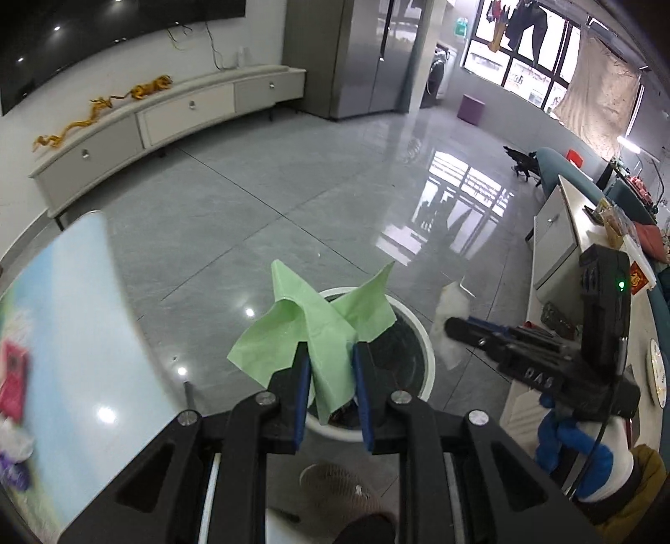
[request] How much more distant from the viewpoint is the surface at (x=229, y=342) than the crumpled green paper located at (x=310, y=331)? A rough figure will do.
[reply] 506 mm
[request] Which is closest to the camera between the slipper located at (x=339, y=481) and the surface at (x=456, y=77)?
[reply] the slipper located at (x=339, y=481)
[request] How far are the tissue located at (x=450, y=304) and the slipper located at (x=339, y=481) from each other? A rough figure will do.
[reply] 451 mm
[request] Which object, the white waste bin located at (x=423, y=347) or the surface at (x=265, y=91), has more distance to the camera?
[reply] the surface at (x=265, y=91)
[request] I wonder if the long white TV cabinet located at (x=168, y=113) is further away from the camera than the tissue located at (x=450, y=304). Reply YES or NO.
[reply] YES
